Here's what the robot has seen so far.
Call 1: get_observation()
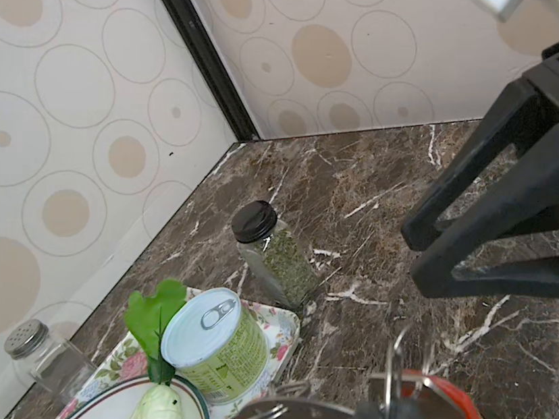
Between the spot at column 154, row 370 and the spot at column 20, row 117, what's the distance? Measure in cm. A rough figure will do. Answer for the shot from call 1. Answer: 36cm.
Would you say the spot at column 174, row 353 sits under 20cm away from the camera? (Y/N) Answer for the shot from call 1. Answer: N.
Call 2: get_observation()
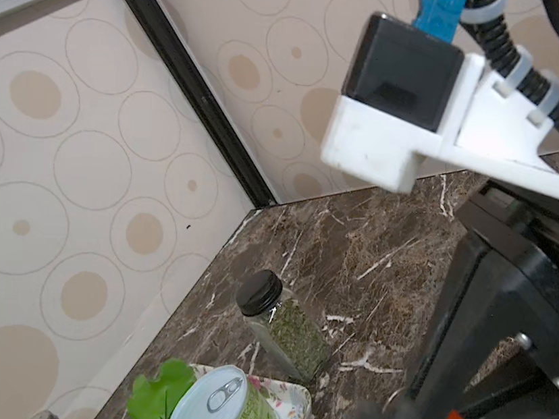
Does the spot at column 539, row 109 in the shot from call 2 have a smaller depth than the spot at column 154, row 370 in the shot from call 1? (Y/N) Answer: Y.
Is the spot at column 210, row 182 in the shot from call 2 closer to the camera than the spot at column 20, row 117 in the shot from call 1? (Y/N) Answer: N.
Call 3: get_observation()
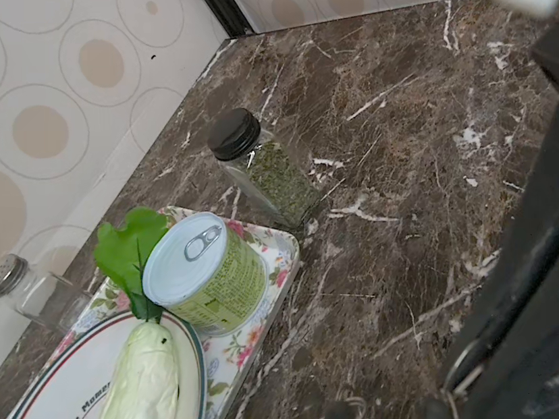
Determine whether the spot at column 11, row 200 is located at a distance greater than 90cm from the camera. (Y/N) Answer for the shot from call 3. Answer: N.
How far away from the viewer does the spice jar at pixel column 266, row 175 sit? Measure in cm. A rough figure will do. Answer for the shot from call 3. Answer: 39cm.
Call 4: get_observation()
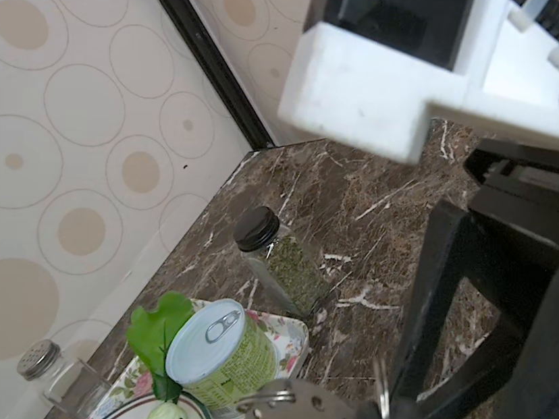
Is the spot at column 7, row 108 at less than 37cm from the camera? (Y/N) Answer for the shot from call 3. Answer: N.
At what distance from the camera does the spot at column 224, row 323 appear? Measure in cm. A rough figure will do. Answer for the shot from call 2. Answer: 63cm.
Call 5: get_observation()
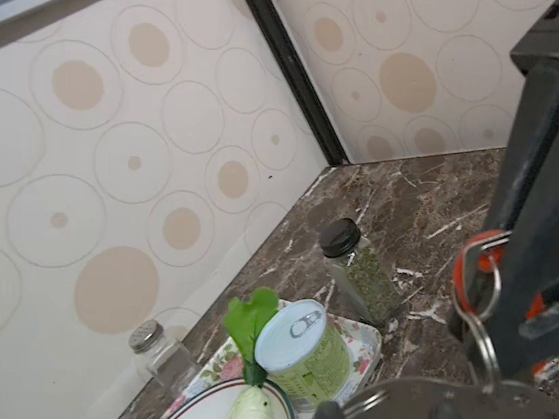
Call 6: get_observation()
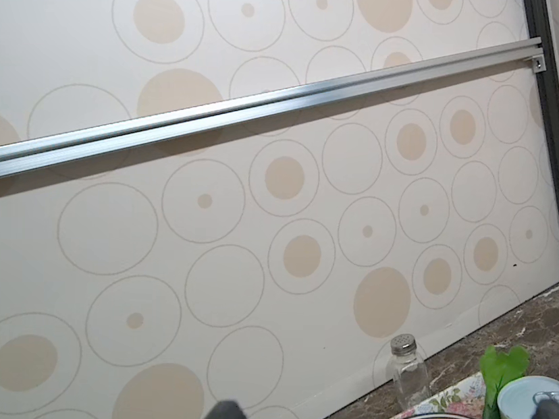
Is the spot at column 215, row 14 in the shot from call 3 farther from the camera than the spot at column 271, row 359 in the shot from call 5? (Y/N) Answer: Y.
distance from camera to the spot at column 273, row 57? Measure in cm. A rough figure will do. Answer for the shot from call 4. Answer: 76cm.
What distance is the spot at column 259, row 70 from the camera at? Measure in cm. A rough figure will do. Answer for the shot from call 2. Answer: 75cm.
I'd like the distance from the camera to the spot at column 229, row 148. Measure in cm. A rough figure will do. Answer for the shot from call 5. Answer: 77cm.
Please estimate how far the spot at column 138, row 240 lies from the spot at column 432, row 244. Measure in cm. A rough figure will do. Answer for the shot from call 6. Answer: 45cm.
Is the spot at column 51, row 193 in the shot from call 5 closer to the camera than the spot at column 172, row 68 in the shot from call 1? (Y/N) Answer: Y.
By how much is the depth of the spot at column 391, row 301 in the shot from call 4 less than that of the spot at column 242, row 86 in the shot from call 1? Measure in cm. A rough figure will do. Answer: 43cm.
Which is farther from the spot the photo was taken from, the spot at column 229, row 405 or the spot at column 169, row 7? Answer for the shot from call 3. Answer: The spot at column 169, row 7.
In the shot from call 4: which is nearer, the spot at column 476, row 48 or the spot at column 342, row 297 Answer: The spot at column 476, row 48.
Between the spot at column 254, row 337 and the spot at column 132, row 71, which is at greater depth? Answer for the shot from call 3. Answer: The spot at column 132, row 71.
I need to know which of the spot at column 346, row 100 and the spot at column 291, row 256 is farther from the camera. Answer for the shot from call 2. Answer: The spot at column 291, row 256.
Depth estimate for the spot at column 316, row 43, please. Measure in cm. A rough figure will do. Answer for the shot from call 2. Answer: 66cm.
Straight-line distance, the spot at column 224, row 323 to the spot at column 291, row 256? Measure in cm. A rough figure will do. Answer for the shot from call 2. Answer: 12cm.
